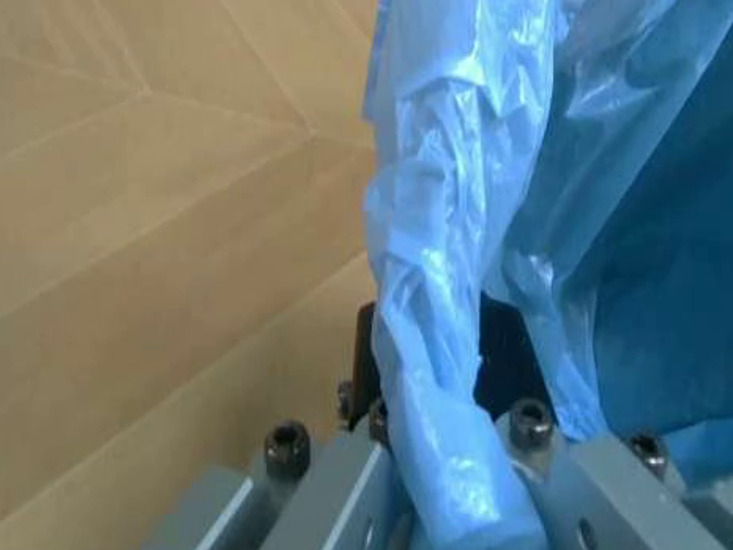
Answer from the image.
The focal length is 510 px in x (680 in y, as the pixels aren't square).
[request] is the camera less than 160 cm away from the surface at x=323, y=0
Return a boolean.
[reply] true
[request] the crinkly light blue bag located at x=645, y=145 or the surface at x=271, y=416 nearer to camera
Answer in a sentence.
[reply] Between the crinkly light blue bag located at x=645, y=145 and the surface at x=271, y=416, the one more in the foreground is the crinkly light blue bag located at x=645, y=145.
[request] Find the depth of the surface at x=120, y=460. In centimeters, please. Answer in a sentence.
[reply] The camera depth at the surface at x=120, y=460 is 44.8 cm.
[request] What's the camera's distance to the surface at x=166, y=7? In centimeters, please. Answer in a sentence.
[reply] Relative to the camera, the surface at x=166, y=7 sits at a depth of 70.2 cm.
